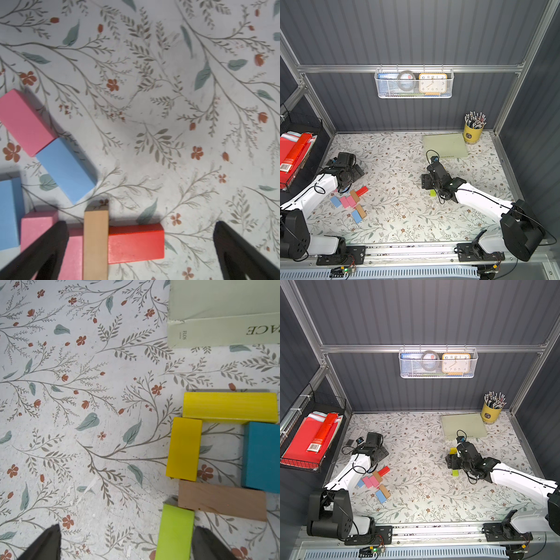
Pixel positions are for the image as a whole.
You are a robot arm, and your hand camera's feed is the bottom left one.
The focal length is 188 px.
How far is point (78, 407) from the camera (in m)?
0.257
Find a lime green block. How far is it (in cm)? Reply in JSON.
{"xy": [174, 545], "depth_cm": 17.5}
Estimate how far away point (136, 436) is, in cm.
22.7
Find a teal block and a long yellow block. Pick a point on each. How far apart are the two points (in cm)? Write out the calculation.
Teal block: pixel (262, 456), depth ≈ 17.8 cm
Long yellow block: pixel (229, 407), depth ≈ 19.7 cm
Gap across the image ≈ 5.0 cm
Depth gap = 19.7 - 17.8 = 1.9 cm
Straight-line distance = √(gap across the image² + depth gap²) = √(5.0² + 1.9²) = 5.3 cm
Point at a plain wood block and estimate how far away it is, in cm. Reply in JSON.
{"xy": [222, 503], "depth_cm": 17.6}
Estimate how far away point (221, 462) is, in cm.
19.8
